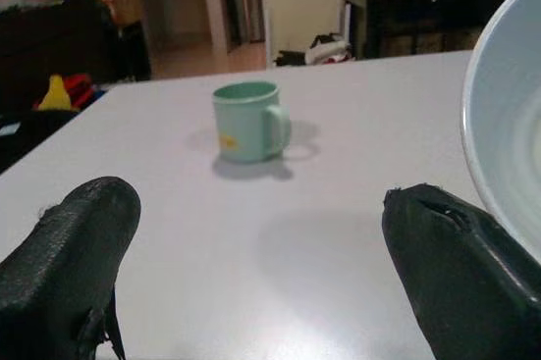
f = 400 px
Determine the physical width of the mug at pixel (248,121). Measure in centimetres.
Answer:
8.1
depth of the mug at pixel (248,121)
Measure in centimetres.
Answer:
42.3
